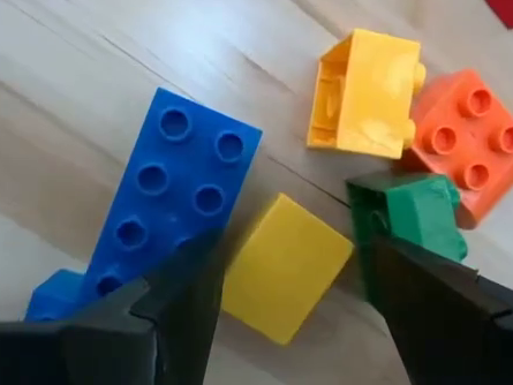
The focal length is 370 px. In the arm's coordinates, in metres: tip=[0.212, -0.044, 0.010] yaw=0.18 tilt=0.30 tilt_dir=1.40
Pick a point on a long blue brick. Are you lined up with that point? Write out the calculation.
Long blue brick: pixel (161, 195)
Spot straight below the gripper: (300, 241)
Error right in the picture ≈ -0.039 m
Error up in the picture ≈ 0.014 m
Picture right, in the arm's axes = (cos(yaw), sin(yaw)) = (cos(0.18), sin(0.18)) = (0.984, 0.179)
Picture up, in the arm's axes = (-sin(yaw), cos(yaw)) = (-0.179, 0.984)
Move = error right × picture right + error up × picture up = -0.039 × (0.984, 0.179) + 0.014 × (-0.179, 0.984) = (-0.041, 0.007) m
Goal = tip + move = (0.212, -0.044) + (-0.041, 0.007) = (0.171, -0.037) m
Length of the move = √((-0.041)² + 0.007²) = 0.042 m
Lined up (within 0.02 m)? 0.042 ≥ 0.02, so no
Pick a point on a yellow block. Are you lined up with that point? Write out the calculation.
Yellow block: pixel (283, 264)
Spot straight below the gripper: (300, 241)
Error right in the picture ≈ -0.005 m
Error up in the picture ≈ -0.007 m
Picture right, in the arm's axes = (cos(yaw), sin(yaw)) = (cos(0.18), sin(0.18)) = (0.984, 0.179)
Picture up, in the arm's axes = (-sin(yaw), cos(yaw)) = (-0.179, 0.984)
Move = error right × picture right + error up × picture up = -0.005 × (0.984, 0.179) + (-0.007) × (-0.179, 0.984) = (-0.004, -0.008) m
Goal = tip + move = (0.212, -0.044) + (-0.004, -0.008) = (0.208, -0.052) m
Length of the move = √((-0.004)² + (-0.008)²) = 0.009 m
Lined up (within 0.02 m)? 0.009 < 0.02, so yes
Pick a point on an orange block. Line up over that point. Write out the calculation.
Orange block: pixel (467, 143)
Spot straight below the gripper: (300, 241)
Error right in the picture ≈ 0.053 m
Error up in the picture ≈ 0.029 m
Picture right, in the arm's axes = (cos(yaw), sin(yaw)) = (cos(0.18), sin(0.18)) = (0.984, 0.179)
Picture up, in the arm's axes = (-sin(yaw), cos(yaw)) = (-0.179, 0.984)
Move = error right × picture right + error up × picture up = 0.053 × (0.984, 0.179) + 0.029 × (-0.179, 0.984) = (0.047, 0.038) m
Goal = tip + move = (0.212, -0.044) + (0.047, 0.038) = (0.259, -0.006) m
Length of the move = √(0.047² + 0.038²) = 0.060 m
Already lined up (within 0.02 m)? 0.060 ≥ 0.02, so no
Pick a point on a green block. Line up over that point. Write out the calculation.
Green block: pixel (415, 212)
Spot straight below the gripper: (300, 241)
Error right in the picture ≈ 0.031 m
Error up in the picture ≈ 0.010 m
Picture right, in the arm's axes = (cos(yaw), sin(yaw)) = (cos(0.18), sin(0.18)) = (0.984, 0.179)
Picture up, in the arm's axes = (-sin(yaw), cos(yaw)) = (-0.179, 0.984)
Move = error right × picture right + error up × picture up = 0.031 × (0.984, 0.179) + 0.010 × (-0.179, 0.984) = (0.029, 0.015) m
Goal = tip + move = (0.212, -0.044) + (0.029, 0.015) = (0.241, -0.029) m
Length of the move = √(0.029² + 0.015²) = 0.033 m
Already lined up (within 0.02 m)? 0.033 ≥ 0.02, so no
